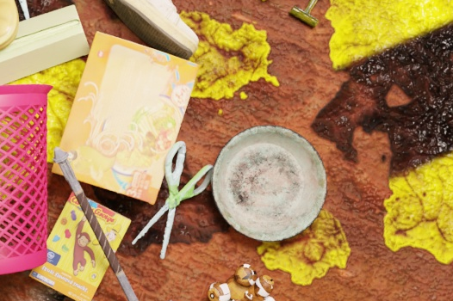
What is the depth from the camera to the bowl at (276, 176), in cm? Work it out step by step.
Edges: (269, 125), (269, 241)
Physical size across the view ≈ 16.0 cm
Size in pixels = 241 - 125 = 116 px
Focal length ≈ 790 px
Depth = focal length × physical size / size in pixels = 790 × 16.0 / 116 = 109.0 cm
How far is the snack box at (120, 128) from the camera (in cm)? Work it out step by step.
Edges: (148, 46), (101, 188)
Physical size across the view ≈ 20.0 cm
Size in pixels = √((148 - 101)² + (188 - 46)²) = 150 px
Depth = focal length × physical size / size in pixels = 790 × 20.0 / 150 = 105.3 cm
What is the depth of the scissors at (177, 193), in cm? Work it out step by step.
Edges: (184, 141), (132, 244)
Physical size across the view ≈ 15.3 cm
Size in pixels = √((184 - 132)² + (244 - 141)²) = 115 px
Depth = focal length × physical size / size in pixels = 790 × 15.3 / 115 = 105.1 cm
